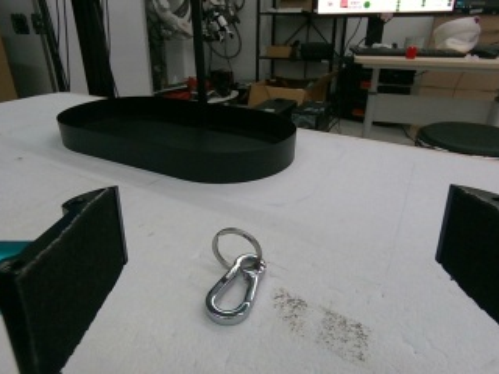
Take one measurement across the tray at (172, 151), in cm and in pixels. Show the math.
Real size ~ 25.5 cm
Edge pixels: (59, 125), (293, 151)
Size in the image = sqrt((293 - 59)**2 + (151 - 125)**2) = 235 px
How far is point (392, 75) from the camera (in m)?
2.408
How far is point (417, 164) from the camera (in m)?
0.343
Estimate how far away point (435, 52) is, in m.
1.374
